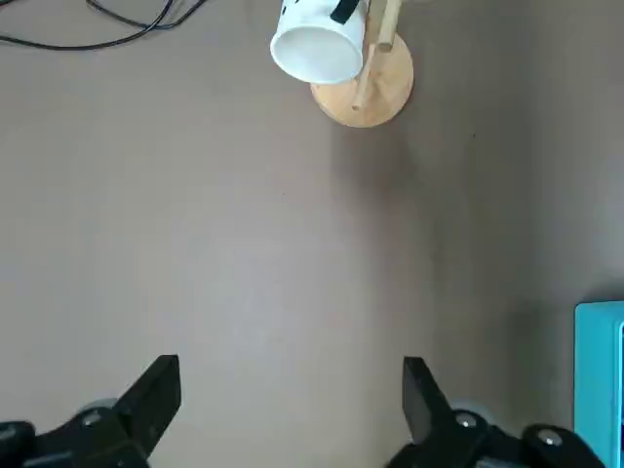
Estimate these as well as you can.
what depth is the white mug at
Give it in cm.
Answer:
About 35.6 centimetres
